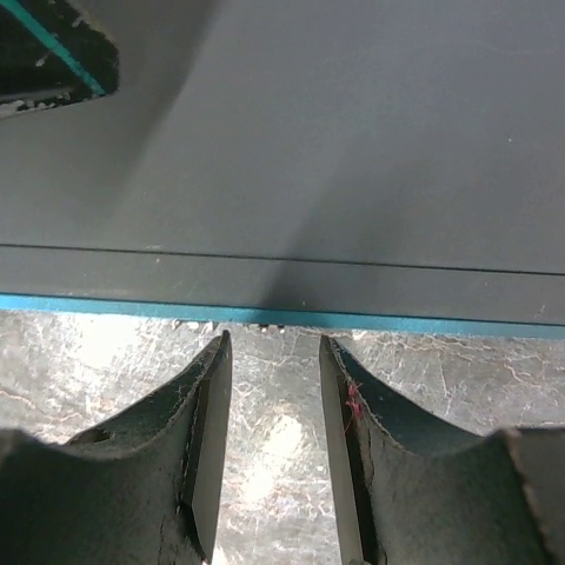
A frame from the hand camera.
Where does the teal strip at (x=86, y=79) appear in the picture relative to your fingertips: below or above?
above
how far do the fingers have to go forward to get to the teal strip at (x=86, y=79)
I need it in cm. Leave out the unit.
2
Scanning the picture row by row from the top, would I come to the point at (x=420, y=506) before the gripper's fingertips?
no
